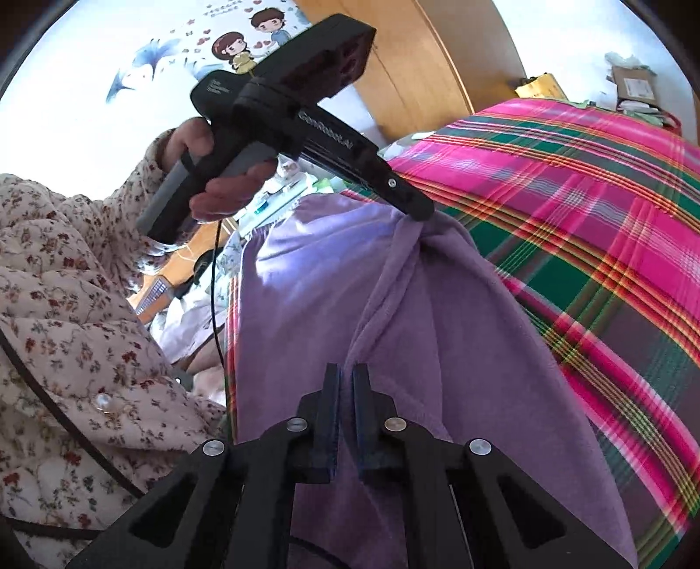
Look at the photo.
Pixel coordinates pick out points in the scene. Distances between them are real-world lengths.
* **distance point <422, 162> to point <344, 342>:** 30.9 centimetres
* **point <422, 162> depth estimate:** 35.6 centimetres
* **d(point <489, 320>, point <425, 258>):** 6.7 centimetres
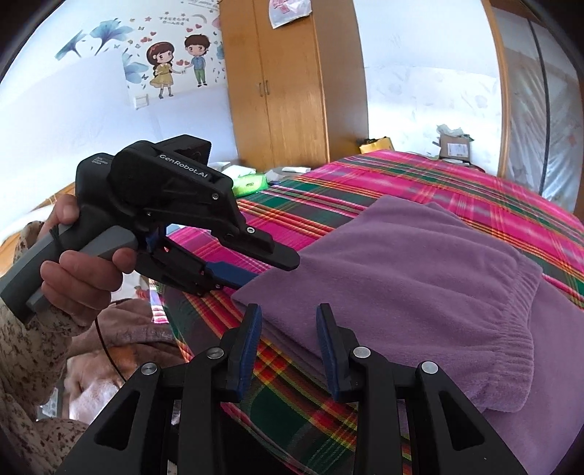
* **distance point <191, 82> to point <418, 269>:** 174.4 centimetres
* **point <131, 228> depth estimate:** 13.0 centimetres
* **d(point <153, 240>, point <131, 228>):** 2.8 centimetres
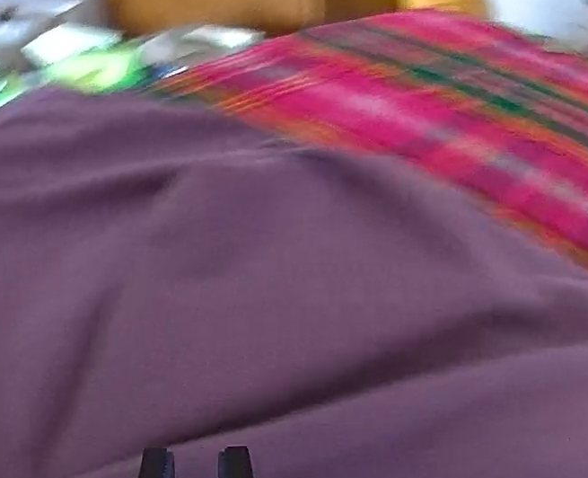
* **distance point <300, 1> to point <116, 226>:** 105.7 centimetres
* **point <122, 255> depth estimate:** 22.2 centimetres
* **d(point <397, 411>, point <141, 209>):** 15.4 centimetres
